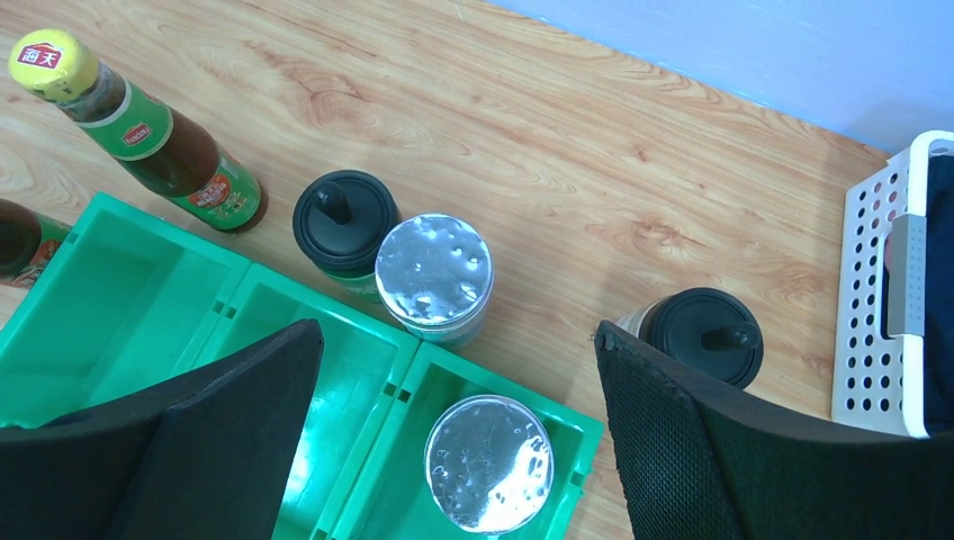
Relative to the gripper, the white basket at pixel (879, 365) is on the right.
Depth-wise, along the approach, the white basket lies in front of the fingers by 75 mm.
